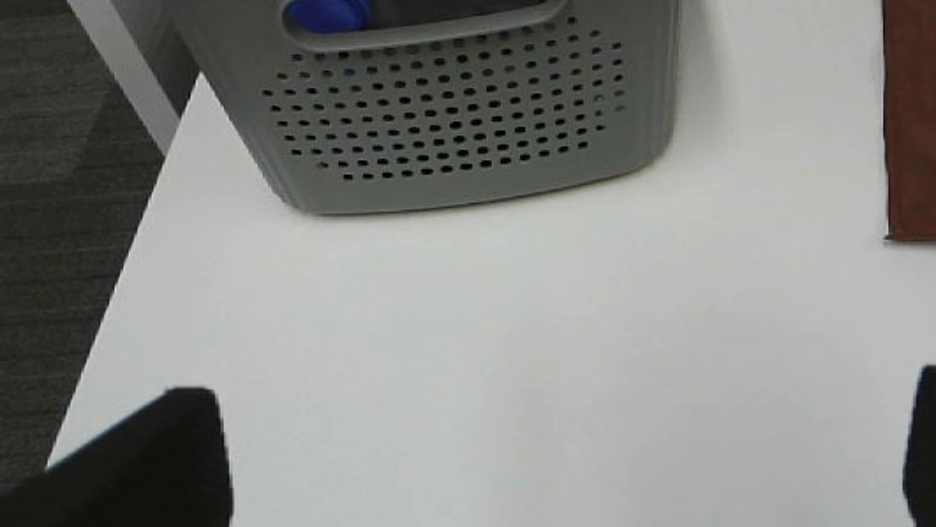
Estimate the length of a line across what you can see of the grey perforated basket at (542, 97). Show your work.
Real span ≈ 22.5 cm
Edges: (173, 19), (677, 19)
Span in the image = 677 - 173 = 504 px
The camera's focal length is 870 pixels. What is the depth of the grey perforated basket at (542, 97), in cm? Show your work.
Distance from the camera = focal length * real span / span in the image = 870 * 22.5 / 504 = 38.8 cm
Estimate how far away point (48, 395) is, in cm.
123.2
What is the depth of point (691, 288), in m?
0.433
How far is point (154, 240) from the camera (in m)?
0.485
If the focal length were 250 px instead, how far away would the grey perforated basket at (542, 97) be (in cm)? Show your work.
Distance from the camera = focal length * real span / span in the image = 250 * 22.5 / 504 = 11.2 cm
